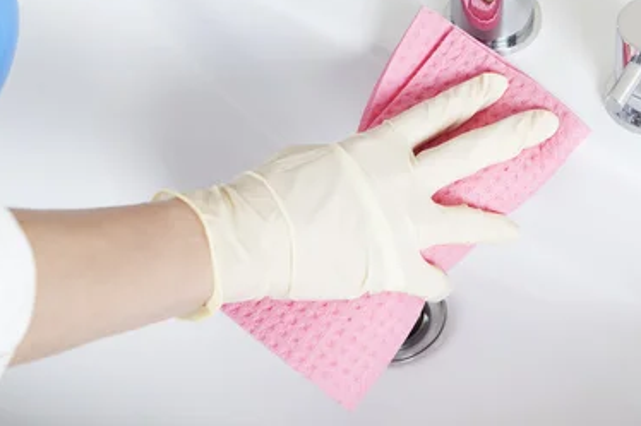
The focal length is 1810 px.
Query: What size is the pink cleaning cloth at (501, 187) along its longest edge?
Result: about 19.9cm
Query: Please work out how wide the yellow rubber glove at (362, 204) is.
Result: about 8.1cm
